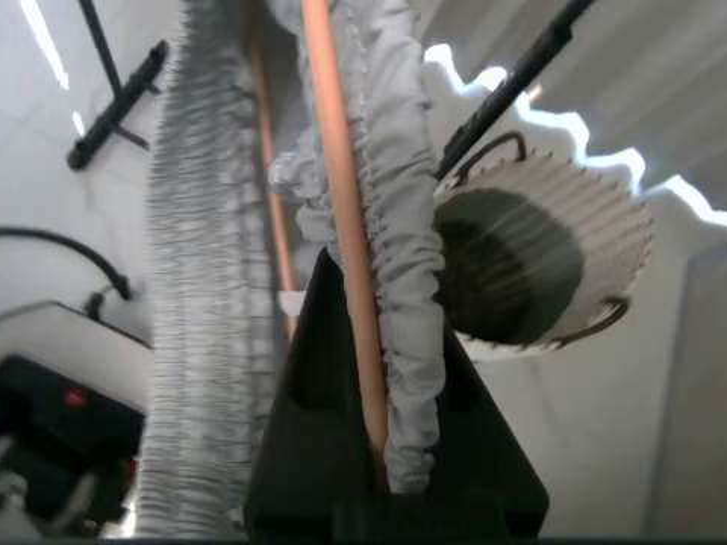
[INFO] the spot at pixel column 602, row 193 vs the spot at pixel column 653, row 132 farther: The spot at pixel column 653, row 132.
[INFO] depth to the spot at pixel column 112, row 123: 3.7 ft.
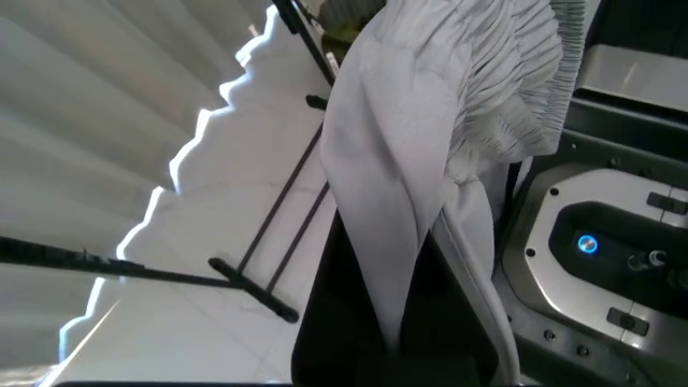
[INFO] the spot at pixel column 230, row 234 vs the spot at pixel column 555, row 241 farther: The spot at pixel column 230, row 234.
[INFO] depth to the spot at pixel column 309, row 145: 4.4 ft.
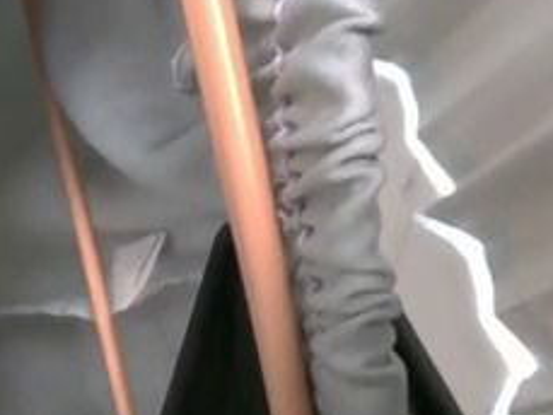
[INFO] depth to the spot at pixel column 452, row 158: 5.4 ft.
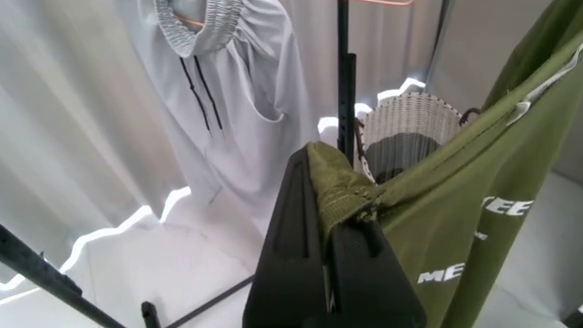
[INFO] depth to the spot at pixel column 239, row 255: 4.0 ft.
